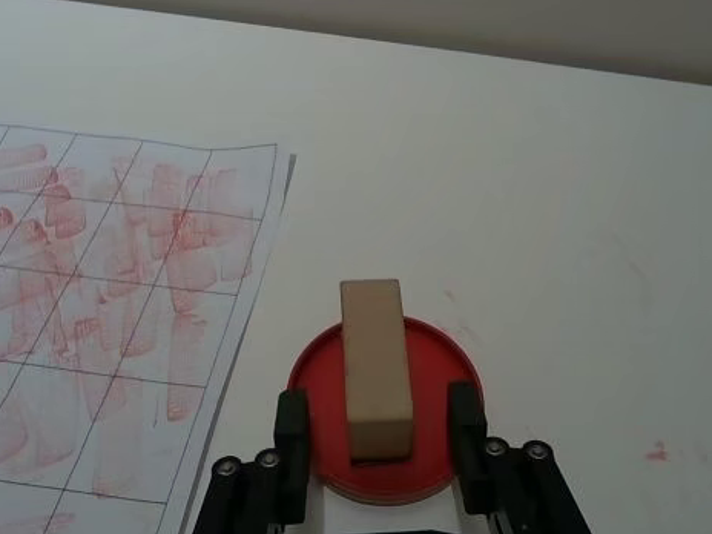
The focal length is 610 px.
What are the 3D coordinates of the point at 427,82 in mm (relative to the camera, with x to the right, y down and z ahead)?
(35, -90, 290)

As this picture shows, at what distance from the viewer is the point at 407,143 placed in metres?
0.269

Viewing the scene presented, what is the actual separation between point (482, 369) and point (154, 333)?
0.119 meters

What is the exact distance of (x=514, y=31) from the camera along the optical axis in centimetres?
32.1

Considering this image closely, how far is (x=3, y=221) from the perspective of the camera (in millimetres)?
240

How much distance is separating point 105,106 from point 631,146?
0.241m

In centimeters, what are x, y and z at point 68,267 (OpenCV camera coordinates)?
(-11.0, 0.0, 23.2)

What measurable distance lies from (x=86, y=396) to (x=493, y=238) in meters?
0.162

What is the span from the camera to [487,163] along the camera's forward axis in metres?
0.265

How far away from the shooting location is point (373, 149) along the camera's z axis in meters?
0.267

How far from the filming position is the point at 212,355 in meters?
0.216

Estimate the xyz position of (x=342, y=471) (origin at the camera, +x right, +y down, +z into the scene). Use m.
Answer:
(-0.004, 0.060, 0.178)

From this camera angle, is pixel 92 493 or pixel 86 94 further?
pixel 86 94

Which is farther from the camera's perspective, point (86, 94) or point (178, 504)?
point (86, 94)

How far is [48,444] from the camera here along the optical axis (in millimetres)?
197

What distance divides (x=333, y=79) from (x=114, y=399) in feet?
0.569

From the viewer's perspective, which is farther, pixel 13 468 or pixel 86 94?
pixel 86 94

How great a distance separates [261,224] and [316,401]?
0.083m

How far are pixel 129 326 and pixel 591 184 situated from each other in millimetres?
198

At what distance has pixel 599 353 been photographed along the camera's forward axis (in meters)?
0.222

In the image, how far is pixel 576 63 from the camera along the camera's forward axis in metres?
0.333
